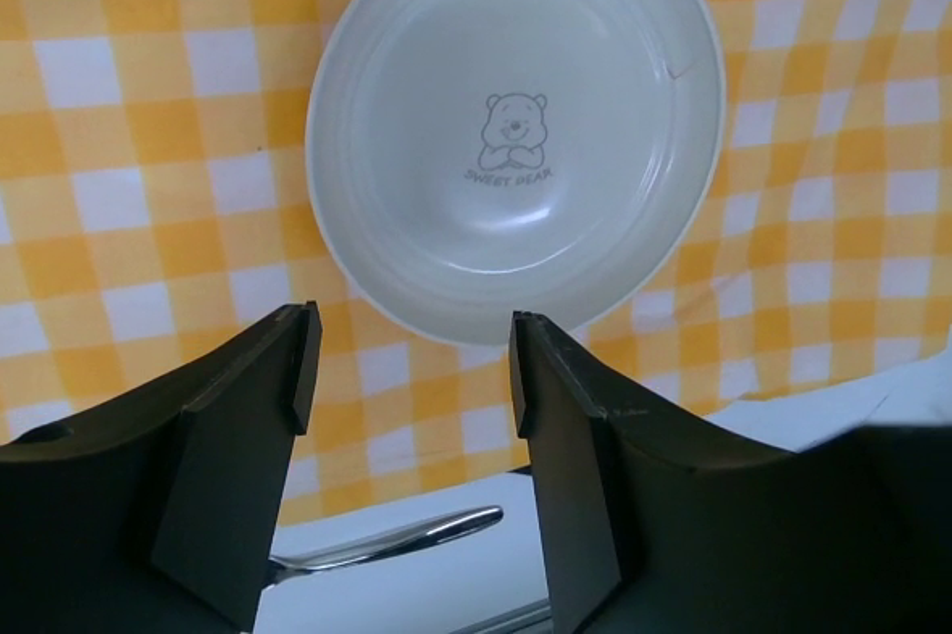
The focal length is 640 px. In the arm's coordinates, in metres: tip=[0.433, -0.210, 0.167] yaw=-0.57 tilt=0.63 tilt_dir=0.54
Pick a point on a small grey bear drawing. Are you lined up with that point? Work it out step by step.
Small grey bear drawing: at (517, 129)
Where the gripper would land if lowered straight down: (328, 198)
Error right in the image ≈ 0.090 m
Error up in the image ≈ 0.023 m
Image right, in the arm's axes = (cos(yaw), sin(yaw)) = (cos(-0.57), sin(-0.57)) = (0.842, -0.540)
Image up, in the arm's axes = (-sin(yaw), cos(yaw)) = (0.540, 0.842)
Move = error right × image right + error up × image up = 0.090 × (0.842, -0.540) + 0.023 × (0.540, 0.842) = (0.088, -0.029) m
New position = tip + move = (0.433, -0.210) + (0.088, -0.029) = (0.521, -0.239) m
Distance to move = √(0.088² + (-0.029)²) = 0.093 m
Lined up (within 0.02 m)? 0.093 ≥ 0.02, so no
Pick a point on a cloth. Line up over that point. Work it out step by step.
Cloth: at (129, 16)
Where the gripper would land if lowered straight down: (328, 198)
Error right in the image ≈ -0.069 m
Error up in the image ≈ 0.071 m
Image right, in the arm's axes = (cos(yaw), sin(yaw)) = (cos(-0.57), sin(-0.57)) = (0.842, -0.540)
Image up, in the arm's axes = (-sin(yaw), cos(yaw)) = (0.540, 0.842)
Move = error right × image right + error up × image up = -0.069 × (0.842, -0.540) + 0.071 × (0.540, 0.842) = (-0.020, 0.097) m
New position = tip + move = (0.433, -0.210) + (-0.020, 0.097) = (0.413, -0.113) m
Distance to move = √((-0.020)² + 0.097²) = 0.099 m
Lined up before the move (within 0.02 m)? 0.099 ≥ 0.02, so no
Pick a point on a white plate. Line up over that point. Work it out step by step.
White plate: at (520, 94)
Where the gripper would land if lowered straight down: (328, 198)
Error right in the image ≈ 0.090 m
Error up in the image ≈ 0.040 m
Image right, in the arm's axes = (cos(yaw), sin(yaw)) = (cos(-0.57), sin(-0.57)) = (0.842, -0.540)
Image up, in the arm's axes = (-sin(yaw), cos(yaw)) = (0.540, 0.842)
Move = error right × image right + error up × image up = 0.090 × (0.842, -0.540) + 0.040 × (0.540, 0.842) = (0.097, -0.015) m
New position = tip + move = (0.433, -0.210) + (0.097, -0.015) = (0.530, -0.225) m
Distance to move = √(0.097² + (-0.015)²) = 0.098 m
Lined up before the move (within 0.02 m)? 0.098 ≥ 0.02, so no
